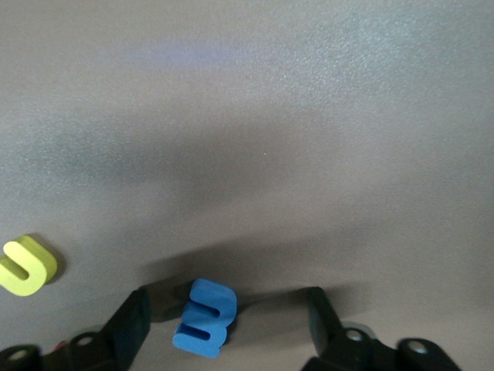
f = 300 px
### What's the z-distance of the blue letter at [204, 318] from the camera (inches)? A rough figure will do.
6 in

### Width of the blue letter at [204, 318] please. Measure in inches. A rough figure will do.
1 in

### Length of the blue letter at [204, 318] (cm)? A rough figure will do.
4 cm

